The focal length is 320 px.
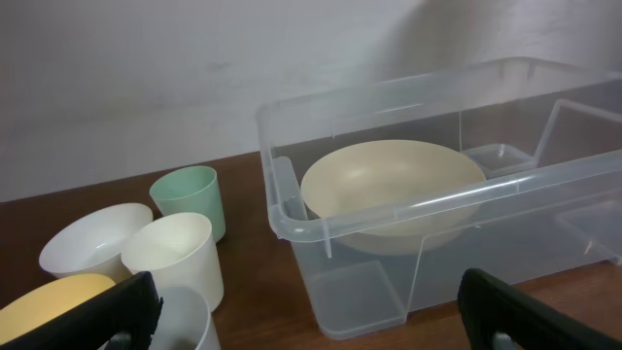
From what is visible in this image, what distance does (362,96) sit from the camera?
16.50 inches

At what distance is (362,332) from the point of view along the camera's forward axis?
0.879ft

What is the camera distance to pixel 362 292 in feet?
0.780

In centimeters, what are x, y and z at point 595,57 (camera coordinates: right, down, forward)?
(60.6, -25.3, 66.9)

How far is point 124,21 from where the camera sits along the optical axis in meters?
0.503

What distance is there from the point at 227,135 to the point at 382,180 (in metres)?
0.331

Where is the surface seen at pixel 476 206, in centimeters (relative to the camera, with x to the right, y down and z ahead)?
(11.2, 2.1, 21.3)

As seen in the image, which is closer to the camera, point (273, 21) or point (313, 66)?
point (273, 21)

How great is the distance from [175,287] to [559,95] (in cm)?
47.6

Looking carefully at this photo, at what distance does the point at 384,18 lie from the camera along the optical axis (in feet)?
1.854

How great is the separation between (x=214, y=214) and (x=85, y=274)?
0.137m

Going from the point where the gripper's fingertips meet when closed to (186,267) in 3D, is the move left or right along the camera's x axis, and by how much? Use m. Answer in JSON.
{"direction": "left", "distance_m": 0.102}

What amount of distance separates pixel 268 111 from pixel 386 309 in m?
0.260

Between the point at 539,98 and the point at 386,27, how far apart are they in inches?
11.14

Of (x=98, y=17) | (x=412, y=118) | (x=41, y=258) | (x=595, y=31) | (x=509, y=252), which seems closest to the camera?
(x=509, y=252)

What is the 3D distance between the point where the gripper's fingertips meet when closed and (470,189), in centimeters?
14.9

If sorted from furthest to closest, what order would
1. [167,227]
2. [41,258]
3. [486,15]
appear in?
1. [486,15]
2. [41,258]
3. [167,227]

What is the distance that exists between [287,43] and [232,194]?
0.282 meters

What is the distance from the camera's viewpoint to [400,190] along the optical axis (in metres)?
0.421

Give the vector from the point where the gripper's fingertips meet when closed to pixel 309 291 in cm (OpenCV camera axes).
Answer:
(-0.1, 5.0, 13.3)

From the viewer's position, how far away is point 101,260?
397 mm

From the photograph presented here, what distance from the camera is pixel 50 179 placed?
0.598 meters

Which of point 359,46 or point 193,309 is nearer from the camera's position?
point 193,309

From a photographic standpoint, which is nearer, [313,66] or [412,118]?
[412,118]

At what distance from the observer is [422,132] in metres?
0.465

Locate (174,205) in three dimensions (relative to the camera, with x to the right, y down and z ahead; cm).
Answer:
(-14.9, 3.2, 33.9)

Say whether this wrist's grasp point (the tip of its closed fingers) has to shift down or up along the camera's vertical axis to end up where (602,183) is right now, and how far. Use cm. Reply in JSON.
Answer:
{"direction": "up", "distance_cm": 2.8}
